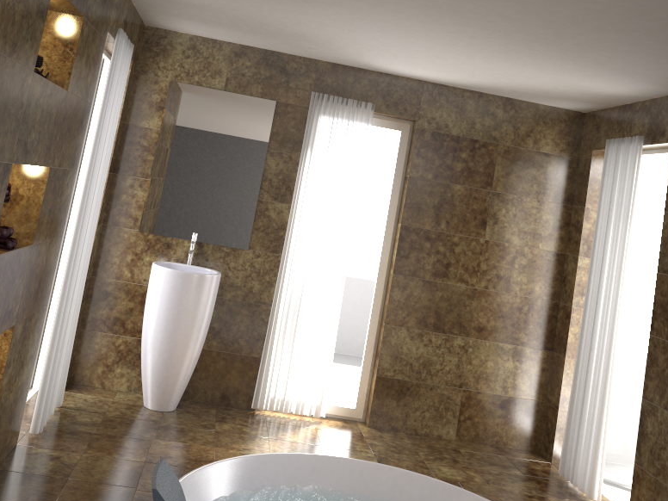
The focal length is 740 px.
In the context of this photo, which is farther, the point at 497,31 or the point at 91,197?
the point at 91,197

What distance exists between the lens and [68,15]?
3.34 m

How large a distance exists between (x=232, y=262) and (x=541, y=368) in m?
2.37

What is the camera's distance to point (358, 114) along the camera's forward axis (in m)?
5.34

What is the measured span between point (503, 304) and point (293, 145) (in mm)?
1922

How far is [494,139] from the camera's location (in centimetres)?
550

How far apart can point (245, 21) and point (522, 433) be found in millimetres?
3524

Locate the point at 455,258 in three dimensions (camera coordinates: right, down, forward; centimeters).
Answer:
(89, 5, 553)

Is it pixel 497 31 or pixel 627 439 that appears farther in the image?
pixel 627 439

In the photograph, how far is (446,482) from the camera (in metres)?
4.07

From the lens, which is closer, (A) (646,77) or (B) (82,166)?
(A) (646,77)

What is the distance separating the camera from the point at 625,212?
15.7 ft

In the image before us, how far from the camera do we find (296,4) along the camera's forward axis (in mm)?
3818

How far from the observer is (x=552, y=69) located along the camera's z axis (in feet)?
14.2

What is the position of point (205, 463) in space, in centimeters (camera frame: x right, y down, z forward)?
(-64, 103, 395)

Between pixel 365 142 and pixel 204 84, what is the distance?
4.04 ft

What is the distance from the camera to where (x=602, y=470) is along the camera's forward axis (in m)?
4.81

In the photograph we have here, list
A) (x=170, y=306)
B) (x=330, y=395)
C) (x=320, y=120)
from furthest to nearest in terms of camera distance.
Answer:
(x=330, y=395), (x=320, y=120), (x=170, y=306)

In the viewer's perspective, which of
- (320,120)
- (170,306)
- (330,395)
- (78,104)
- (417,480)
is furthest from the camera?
(330,395)

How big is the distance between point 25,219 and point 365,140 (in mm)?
2615

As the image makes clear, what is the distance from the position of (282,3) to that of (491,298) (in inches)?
110

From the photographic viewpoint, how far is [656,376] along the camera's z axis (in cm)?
438

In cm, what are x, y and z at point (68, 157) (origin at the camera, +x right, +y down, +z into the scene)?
(-133, -46, 370)
